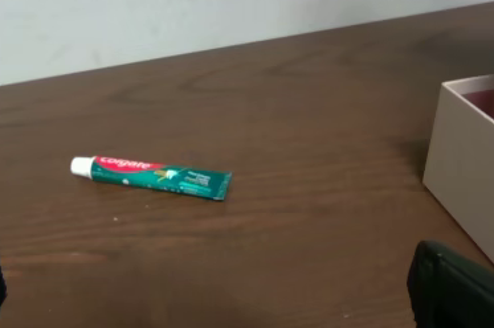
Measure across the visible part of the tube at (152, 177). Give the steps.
Physical size ≈ 14.7 cm
Edge pixels: (70, 166), (227, 187)
Size in pixels = √((227 - 70)² + (187 - 166)²) = 158 px
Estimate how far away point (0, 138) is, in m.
0.489
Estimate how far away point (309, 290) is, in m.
0.279
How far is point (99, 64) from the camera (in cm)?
61.9
